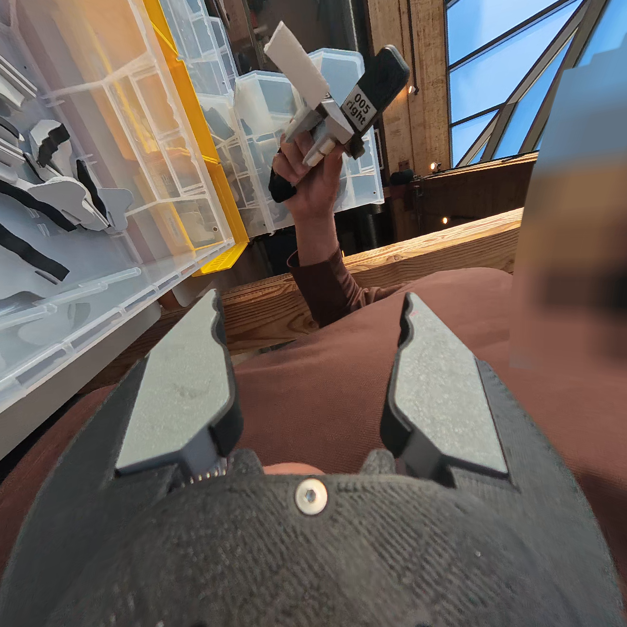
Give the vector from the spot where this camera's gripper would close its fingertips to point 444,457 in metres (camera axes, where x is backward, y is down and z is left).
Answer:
(0.092, 0.048, -0.030)

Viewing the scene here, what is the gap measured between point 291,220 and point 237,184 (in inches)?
7.03

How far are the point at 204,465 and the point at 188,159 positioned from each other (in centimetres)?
46.4

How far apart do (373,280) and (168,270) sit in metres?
0.586

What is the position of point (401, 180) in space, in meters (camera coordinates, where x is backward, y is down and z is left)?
(-4.757, -2.401, -1.586)

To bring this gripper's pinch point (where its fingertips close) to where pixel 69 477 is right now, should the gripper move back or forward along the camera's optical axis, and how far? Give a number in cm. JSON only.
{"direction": "back", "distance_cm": 9.6}

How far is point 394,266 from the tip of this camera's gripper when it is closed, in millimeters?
661

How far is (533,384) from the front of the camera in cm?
19.4

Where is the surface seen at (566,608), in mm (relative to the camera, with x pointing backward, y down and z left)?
(-40, 45, -39)

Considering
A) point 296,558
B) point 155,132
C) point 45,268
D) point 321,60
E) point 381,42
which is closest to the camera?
point 296,558

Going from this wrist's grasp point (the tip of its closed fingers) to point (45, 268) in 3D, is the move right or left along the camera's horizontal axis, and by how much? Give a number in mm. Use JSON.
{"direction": "left", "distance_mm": 281}

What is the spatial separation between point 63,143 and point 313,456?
0.499 m

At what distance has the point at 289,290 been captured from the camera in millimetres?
775

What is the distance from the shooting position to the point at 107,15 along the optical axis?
334 millimetres

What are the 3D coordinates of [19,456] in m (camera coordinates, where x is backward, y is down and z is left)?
(-0.247, 0.134, 0.276)

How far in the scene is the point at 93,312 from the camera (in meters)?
0.173

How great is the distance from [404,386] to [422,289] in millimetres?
299

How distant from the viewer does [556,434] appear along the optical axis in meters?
0.164

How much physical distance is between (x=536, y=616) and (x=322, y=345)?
268 millimetres

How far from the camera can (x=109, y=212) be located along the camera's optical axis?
0.399 m

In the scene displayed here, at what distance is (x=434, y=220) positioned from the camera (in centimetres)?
439.0

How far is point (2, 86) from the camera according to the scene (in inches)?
11.32

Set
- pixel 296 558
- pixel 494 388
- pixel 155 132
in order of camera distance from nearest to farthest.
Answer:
pixel 296 558
pixel 494 388
pixel 155 132

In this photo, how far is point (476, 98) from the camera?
4371 mm

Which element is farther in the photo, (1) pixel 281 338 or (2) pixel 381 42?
(2) pixel 381 42

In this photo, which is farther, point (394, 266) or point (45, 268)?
point (394, 266)

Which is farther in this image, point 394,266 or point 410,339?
point 394,266
